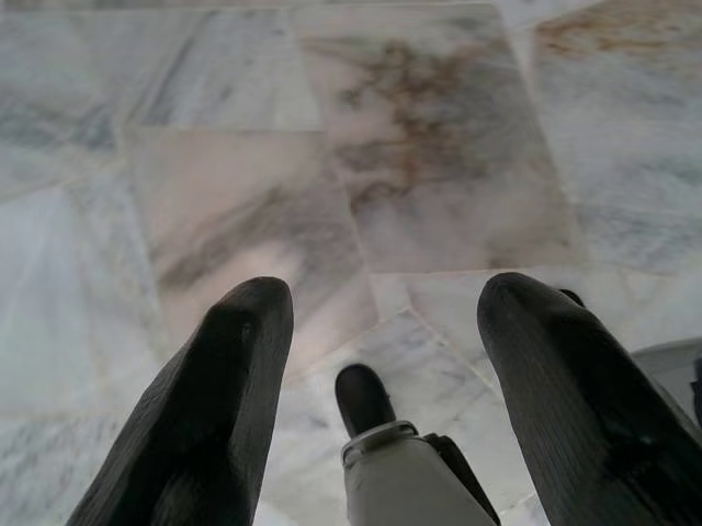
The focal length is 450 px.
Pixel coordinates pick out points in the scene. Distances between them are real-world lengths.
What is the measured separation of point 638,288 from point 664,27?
468mm

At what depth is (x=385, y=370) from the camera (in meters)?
0.658

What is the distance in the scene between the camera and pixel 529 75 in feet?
2.321

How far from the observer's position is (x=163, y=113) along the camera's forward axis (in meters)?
0.714

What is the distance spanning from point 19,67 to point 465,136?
0.772 m

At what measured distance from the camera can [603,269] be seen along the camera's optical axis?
0.664 meters

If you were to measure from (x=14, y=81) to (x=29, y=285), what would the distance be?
0.364 m

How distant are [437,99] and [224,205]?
0.371m

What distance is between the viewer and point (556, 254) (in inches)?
26.28

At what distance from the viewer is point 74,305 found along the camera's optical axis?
682mm

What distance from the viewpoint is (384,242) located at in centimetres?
67.5

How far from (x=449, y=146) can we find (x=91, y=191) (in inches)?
22.22

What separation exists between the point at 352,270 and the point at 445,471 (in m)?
0.424

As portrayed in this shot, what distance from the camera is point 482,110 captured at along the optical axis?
2.284 ft

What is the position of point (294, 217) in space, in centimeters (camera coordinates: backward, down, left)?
(-68.3, -7.1, 9.3)

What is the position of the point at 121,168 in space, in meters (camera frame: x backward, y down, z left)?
(-0.704, -0.152, 0.371)

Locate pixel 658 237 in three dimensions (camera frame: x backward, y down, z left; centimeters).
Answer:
(-66.7, -4.0, -45.4)

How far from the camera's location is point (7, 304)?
68.7cm
